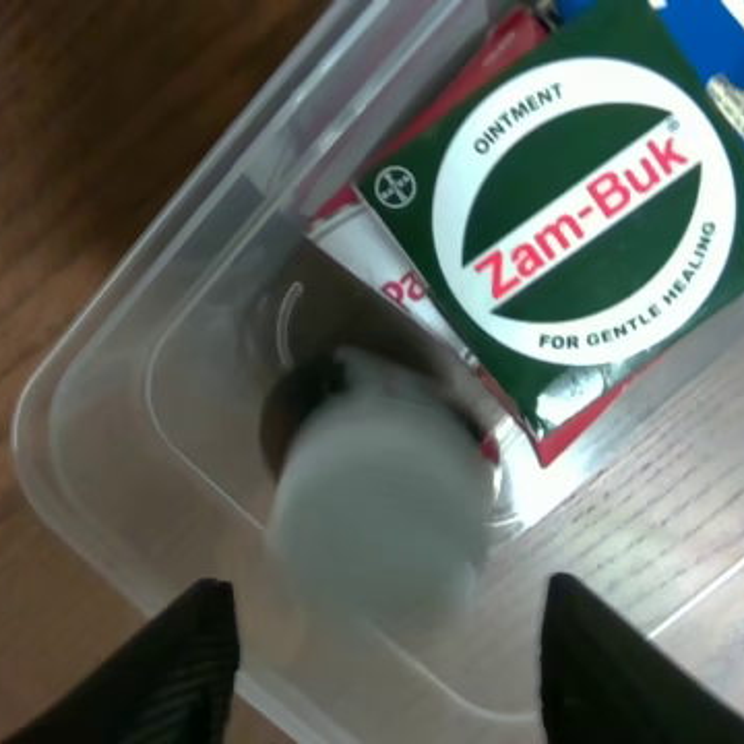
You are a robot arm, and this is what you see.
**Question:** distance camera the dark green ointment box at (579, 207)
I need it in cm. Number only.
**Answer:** 12.4

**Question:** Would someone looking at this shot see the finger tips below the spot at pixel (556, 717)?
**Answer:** no

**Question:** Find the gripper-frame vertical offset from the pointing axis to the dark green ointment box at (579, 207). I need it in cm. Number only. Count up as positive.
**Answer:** +4.5

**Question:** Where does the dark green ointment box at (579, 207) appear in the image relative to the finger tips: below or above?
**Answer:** above

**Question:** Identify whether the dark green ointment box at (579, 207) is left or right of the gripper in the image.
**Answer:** right

